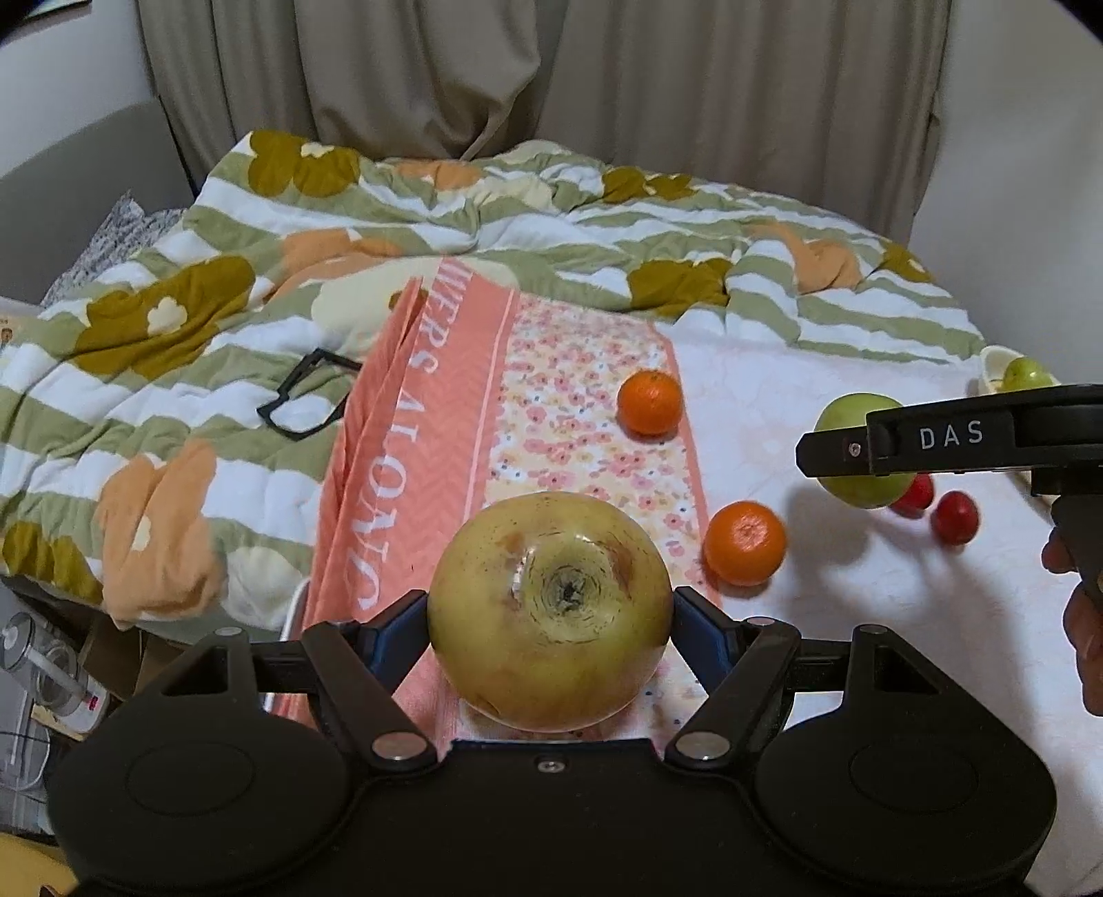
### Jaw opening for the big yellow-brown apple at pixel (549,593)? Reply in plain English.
Around 6.3 cm, I'd say.

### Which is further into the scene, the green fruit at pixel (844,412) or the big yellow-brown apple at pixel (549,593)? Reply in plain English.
The green fruit is the farther one.

